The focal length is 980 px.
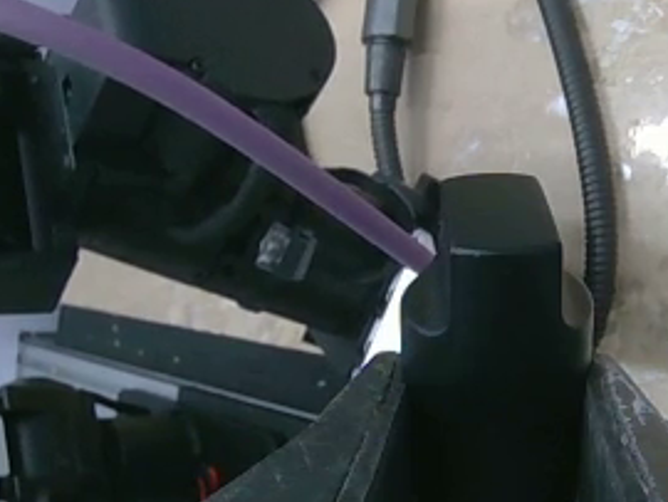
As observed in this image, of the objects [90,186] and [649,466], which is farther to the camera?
[90,186]

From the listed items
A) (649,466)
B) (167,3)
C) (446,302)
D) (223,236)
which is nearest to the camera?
(649,466)

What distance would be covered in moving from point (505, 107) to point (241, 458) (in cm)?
28.8

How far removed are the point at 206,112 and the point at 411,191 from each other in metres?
0.131

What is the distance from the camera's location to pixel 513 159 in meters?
0.478

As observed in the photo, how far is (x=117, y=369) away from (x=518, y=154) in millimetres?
419

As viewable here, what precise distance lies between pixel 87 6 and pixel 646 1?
25.3 cm

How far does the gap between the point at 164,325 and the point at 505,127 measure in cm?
34.6

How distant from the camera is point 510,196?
0.125 meters

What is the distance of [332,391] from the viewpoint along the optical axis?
0.578 meters

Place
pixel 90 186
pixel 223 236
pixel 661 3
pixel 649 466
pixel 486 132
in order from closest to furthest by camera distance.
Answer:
1. pixel 649 466
2. pixel 90 186
3. pixel 223 236
4. pixel 661 3
5. pixel 486 132

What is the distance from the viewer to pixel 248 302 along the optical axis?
0.366 metres

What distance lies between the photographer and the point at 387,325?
1.112ft

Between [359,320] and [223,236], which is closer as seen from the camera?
[223,236]

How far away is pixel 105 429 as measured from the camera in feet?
2.045

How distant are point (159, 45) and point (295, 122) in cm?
4.4

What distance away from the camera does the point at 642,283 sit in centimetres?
41.4

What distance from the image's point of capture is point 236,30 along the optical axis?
286 mm

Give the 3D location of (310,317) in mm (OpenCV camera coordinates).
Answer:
(-8, 25, 365)

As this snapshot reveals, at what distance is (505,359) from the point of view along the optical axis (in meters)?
0.118

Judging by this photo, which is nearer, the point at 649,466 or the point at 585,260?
the point at 649,466

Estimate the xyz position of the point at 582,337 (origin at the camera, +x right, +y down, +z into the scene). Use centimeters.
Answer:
(3.2, 1.1, 12.1)

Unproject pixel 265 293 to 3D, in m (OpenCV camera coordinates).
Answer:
(-0.023, 0.015, 0.358)
